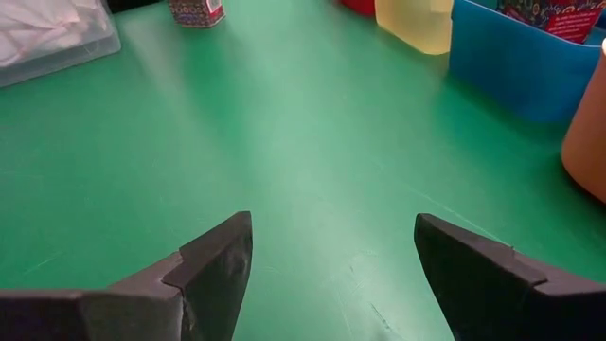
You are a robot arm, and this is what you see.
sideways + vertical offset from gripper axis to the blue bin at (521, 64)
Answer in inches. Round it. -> Right by 6in, up by 2in
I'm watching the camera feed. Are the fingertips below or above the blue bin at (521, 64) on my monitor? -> Below
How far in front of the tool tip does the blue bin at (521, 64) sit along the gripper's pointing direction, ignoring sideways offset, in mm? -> About 140mm
